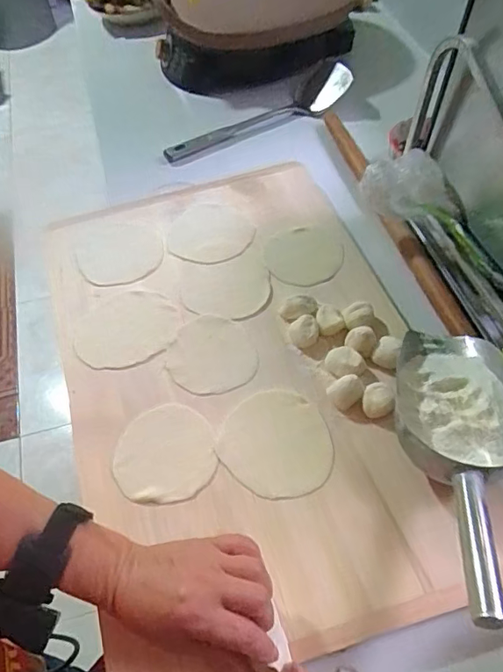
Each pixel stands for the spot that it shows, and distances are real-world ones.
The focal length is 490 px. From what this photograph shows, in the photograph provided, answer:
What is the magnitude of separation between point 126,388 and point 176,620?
0.242 metres

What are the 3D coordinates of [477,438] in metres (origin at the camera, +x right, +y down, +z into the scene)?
(0.195, 0.090, 0.438)

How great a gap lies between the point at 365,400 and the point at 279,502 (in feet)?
0.420

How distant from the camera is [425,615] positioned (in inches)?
15.18

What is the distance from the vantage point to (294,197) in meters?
0.657

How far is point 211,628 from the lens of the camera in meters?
0.317

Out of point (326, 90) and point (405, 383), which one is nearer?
point (405, 383)

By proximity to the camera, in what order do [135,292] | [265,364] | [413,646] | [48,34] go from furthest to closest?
[48,34] → [135,292] → [265,364] → [413,646]

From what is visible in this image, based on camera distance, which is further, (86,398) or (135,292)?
(135,292)

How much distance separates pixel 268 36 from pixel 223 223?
1.262 feet

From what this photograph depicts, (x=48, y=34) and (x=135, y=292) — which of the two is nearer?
(x=135, y=292)

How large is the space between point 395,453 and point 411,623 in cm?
13.8

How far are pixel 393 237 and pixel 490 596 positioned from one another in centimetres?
41.3

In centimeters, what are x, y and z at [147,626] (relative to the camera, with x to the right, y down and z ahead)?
(-7.4, 20.7, 33.6)

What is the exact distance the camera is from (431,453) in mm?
404

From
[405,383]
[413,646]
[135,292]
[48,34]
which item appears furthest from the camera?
[48,34]

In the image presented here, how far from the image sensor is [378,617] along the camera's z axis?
15.21 inches

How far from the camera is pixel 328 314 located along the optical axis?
1.738ft

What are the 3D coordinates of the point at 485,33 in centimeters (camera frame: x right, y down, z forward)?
(23.0, -29.7, 52.3)

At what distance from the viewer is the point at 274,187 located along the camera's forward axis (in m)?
0.678

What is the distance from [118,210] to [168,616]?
50.4cm

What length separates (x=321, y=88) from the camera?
0.817 meters

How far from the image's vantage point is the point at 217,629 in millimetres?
318
